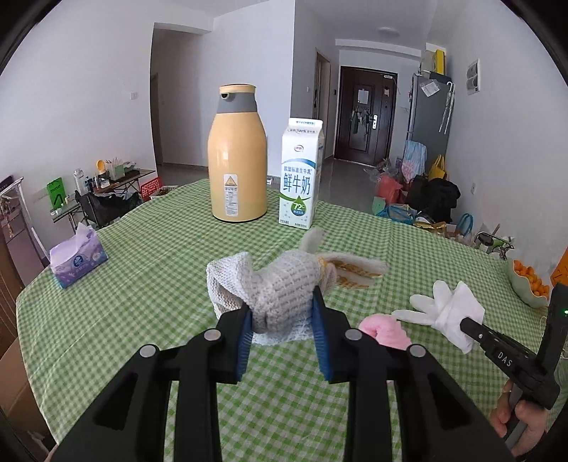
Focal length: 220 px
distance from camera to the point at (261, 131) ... 17.2 inches
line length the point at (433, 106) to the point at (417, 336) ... 116.7 inches
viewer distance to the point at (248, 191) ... 18.6 inches
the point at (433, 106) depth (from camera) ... 73.4 inches
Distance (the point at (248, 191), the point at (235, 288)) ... 15.3 inches
